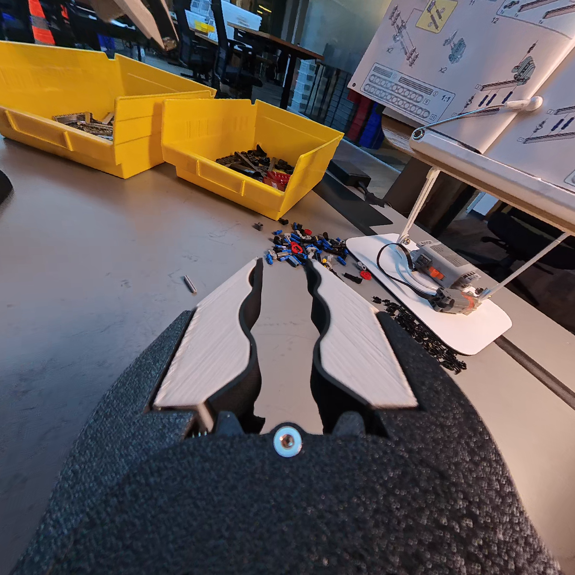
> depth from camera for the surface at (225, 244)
0.306 meters
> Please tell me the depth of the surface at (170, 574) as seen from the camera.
0.036 meters
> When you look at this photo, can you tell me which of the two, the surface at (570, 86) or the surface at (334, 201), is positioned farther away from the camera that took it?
the surface at (334, 201)
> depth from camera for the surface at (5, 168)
0.300 meters
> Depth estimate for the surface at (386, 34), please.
0.267 meters
